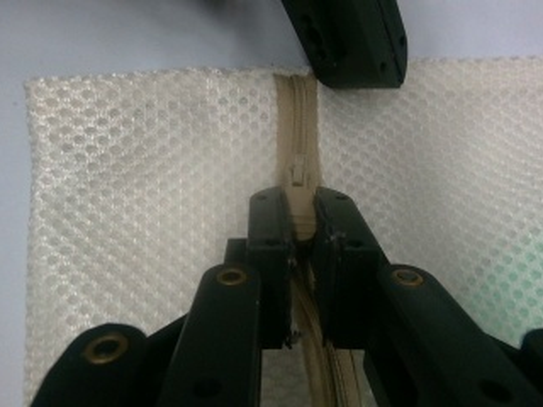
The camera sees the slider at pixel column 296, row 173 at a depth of 10cm.
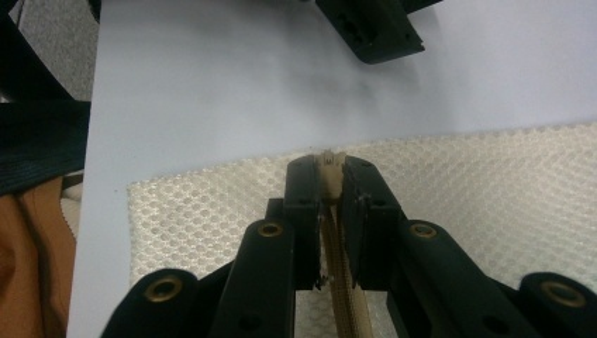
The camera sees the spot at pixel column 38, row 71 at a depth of 29cm.
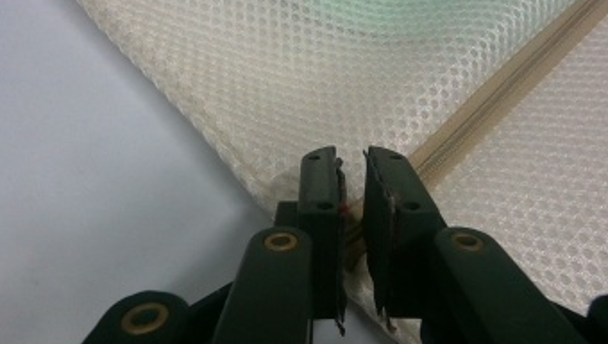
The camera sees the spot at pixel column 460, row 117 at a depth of 12cm.
